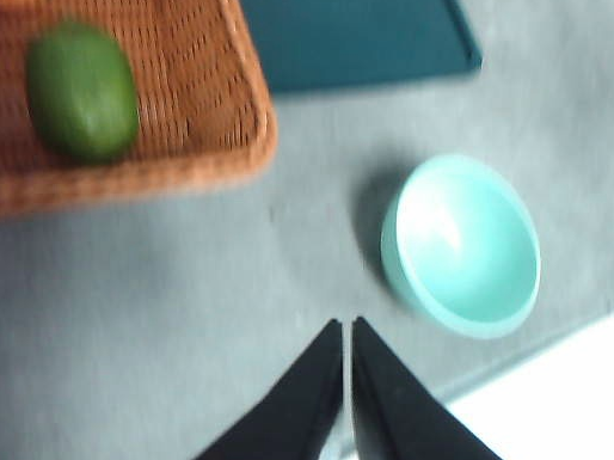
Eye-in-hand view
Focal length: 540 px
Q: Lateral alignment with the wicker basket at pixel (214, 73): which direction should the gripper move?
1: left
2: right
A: 1
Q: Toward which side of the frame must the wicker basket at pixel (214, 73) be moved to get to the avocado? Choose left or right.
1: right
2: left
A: 2
